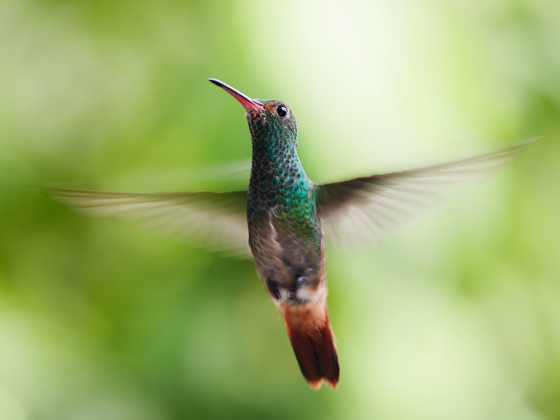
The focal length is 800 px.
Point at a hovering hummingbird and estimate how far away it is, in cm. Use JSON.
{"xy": [286, 219], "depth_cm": 19.8}
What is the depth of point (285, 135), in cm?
19.3
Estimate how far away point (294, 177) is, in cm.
19.6
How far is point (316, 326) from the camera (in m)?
0.220
